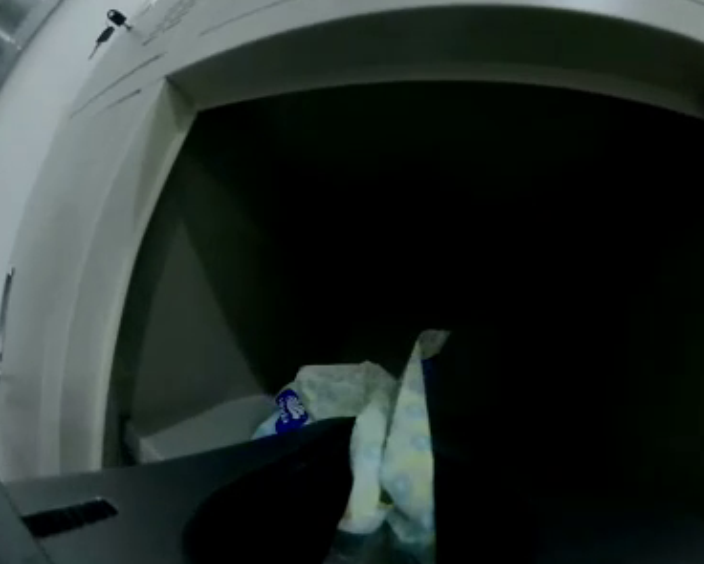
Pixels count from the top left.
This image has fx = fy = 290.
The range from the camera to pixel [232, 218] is 22.6 centimetres.
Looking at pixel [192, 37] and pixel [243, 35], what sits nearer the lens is pixel [243, 35].
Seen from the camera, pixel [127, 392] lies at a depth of 16.3 centimetres.
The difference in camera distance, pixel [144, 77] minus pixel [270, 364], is -16.8 centimetres.
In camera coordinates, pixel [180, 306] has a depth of 19.8 centimetres.
